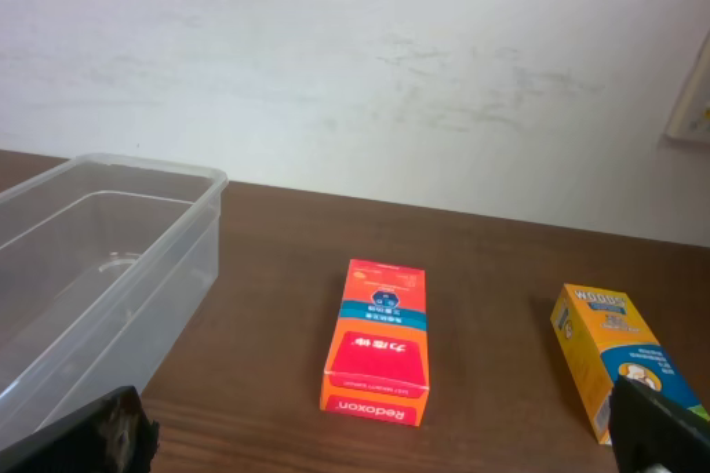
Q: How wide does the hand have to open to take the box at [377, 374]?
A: 2.6in wide.
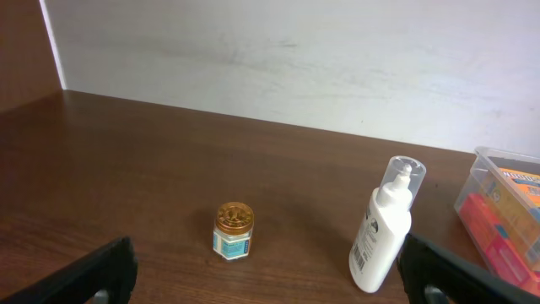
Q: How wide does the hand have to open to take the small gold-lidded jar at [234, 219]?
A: 1.5in wide.
